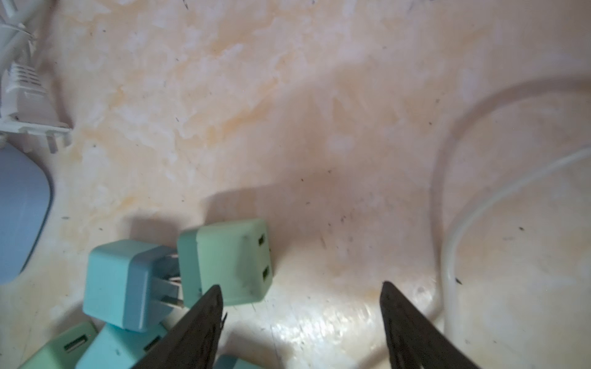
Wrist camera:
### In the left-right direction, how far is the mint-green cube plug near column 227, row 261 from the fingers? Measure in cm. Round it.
left by 4 cm

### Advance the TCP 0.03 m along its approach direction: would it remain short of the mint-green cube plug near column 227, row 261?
no

